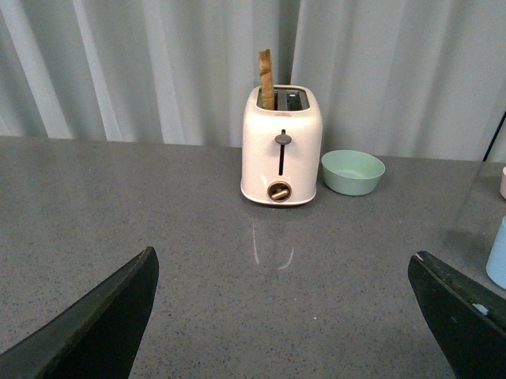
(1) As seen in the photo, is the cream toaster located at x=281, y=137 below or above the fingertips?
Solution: above
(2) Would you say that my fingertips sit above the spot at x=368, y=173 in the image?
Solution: no
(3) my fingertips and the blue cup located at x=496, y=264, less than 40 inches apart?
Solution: yes
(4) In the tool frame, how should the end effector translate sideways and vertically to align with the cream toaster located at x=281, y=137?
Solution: right by 1.4 inches, down by 3.5 inches
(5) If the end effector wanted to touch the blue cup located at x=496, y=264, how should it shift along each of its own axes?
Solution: right by 12.3 inches, down by 8.6 inches, forward by 9.2 inches
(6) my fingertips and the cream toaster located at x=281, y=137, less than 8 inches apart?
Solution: no
